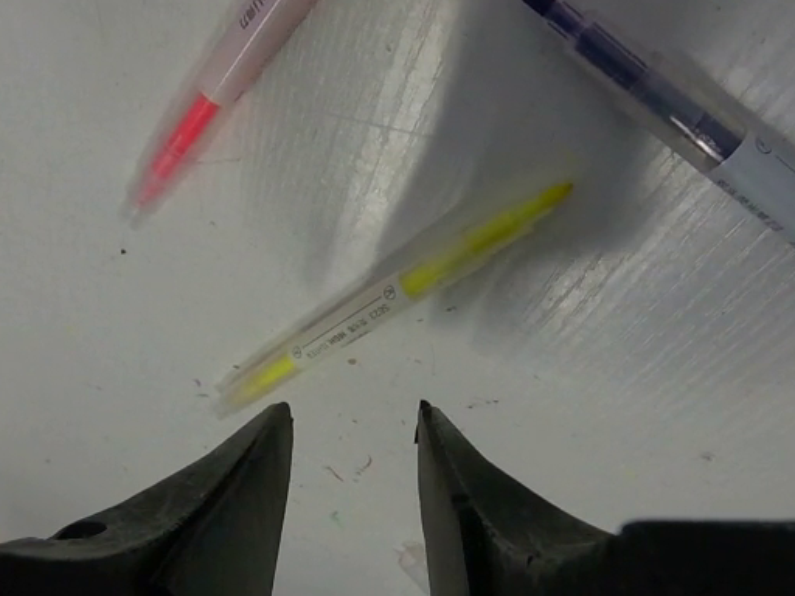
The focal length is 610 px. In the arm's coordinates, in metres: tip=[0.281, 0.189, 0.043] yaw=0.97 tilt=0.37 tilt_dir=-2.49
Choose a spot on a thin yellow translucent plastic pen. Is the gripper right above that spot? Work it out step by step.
Thin yellow translucent plastic pen: pixel (370, 303)
Spot straight below the gripper: (397, 336)
Error right in the image ≈ -0.008 m
Error up in the image ≈ 0.010 m
Image right, in the arm's axes = (cos(yaw), sin(yaw)) = (cos(0.97), sin(0.97)) = (0.565, 0.825)
Image up, in the arm's axes = (-sin(yaw), cos(yaw)) = (-0.825, 0.565)
Move = error right * image right + error up * image up = -0.008 * (0.565, 0.825) + 0.010 * (-0.825, 0.565) = (-0.013, -0.001) m
New position = tip + move = (0.281, 0.189) + (-0.013, -0.001) = (0.268, 0.188) m
Length of the move = sqrt((-0.013)^2 + (-0.001)^2) = 0.013 m
Lined up (within 0.02 m)? 0.013 < 0.02, so yes
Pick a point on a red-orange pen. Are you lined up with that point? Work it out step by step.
Red-orange pen: pixel (280, 2)
Spot straight below the gripper: (397, 336)
Error right in the image ≈ -0.025 m
Error up in the image ≈ 0.084 m
Image right, in the arm's axes = (cos(yaw), sin(yaw)) = (cos(0.97), sin(0.97)) = (0.565, 0.825)
Image up, in the arm's axes = (-sin(yaw), cos(yaw)) = (-0.825, 0.565)
Move = error right * image right + error up * image up = -0.025 * (0.565, 0.825) + 0.084 * (-0.825, 0.565) = (-0.083, 0.027) m
New position = tip + move = (0.281, 0.189) + (-0.083, 0.027) = (0.198, 0.216) m
Length of the move = sqrt((-0.083)^2 + 0.027^2) = 0.087 m
Lined up (within 0.02 m)? 0.087 >= 0.02, so no
